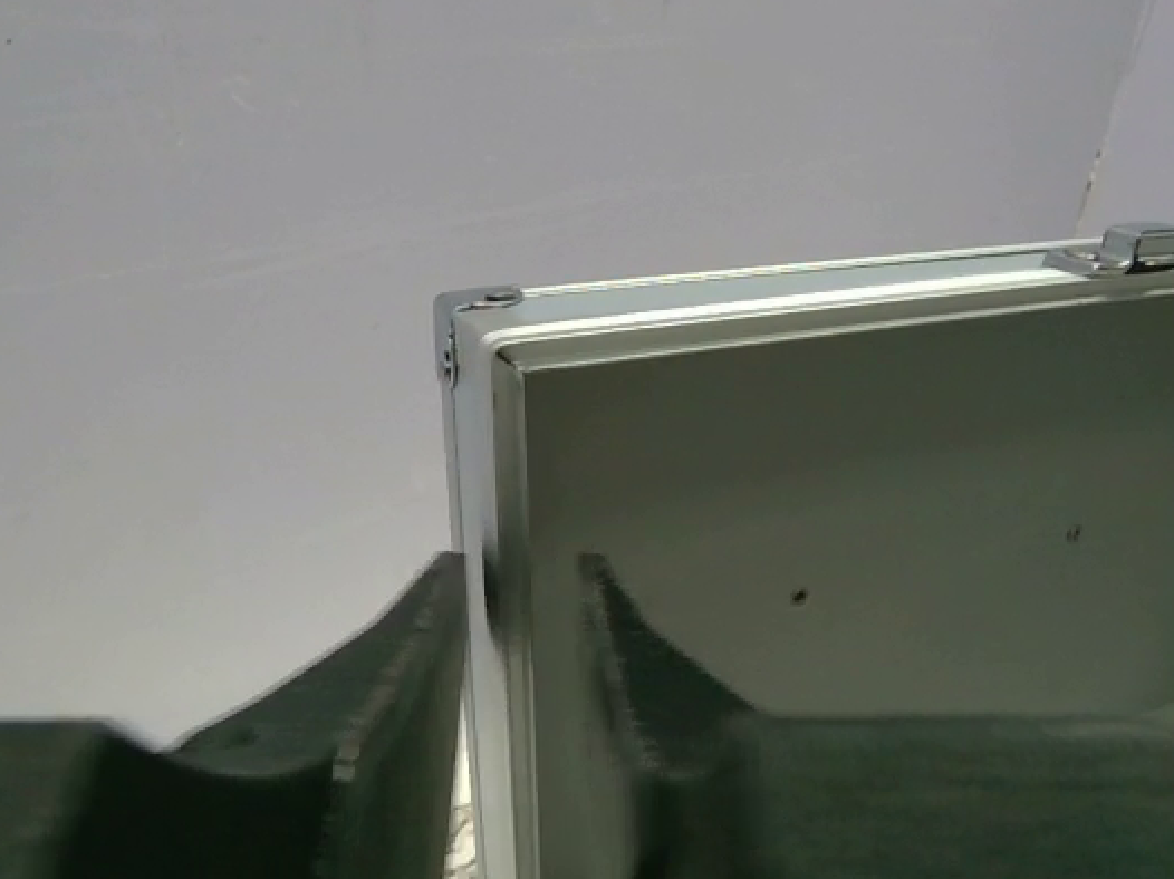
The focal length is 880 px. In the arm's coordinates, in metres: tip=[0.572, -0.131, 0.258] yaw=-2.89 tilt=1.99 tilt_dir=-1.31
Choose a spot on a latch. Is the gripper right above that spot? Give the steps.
Latch: pixel (1132, 246)
Spot straight below the gripper: (523, 574)
Gap right in the picture ≈ 0.120 m
Gap up in the picture ≈ 0.050 m
Picture right, in the arm's axes = (cos(yaw), sin(yaw)) = (cos(-2.89), sin(-2.89)) = (-0.969, -0.249)
Picture up, in the arm's axes = (-sin(yaw), cos(yaw)) = (0.249, -0.969)
Move = gap right * picture right + gap up * picture up = 0.120 * (-0.969, -0.249) + 0.050 * (0.249, -0.969) = (-0.104, -0.078) m
Goal = tip + move = (0.572, -0.131) + (-0.104, -0.078) = (0.468, -0.209) m
Distance to move = sqrt((-0.104)^2 + (-0.078)^2) = 0.130 m
Lined up (within 0.02 m)? 0.130 >= 0.02, so no
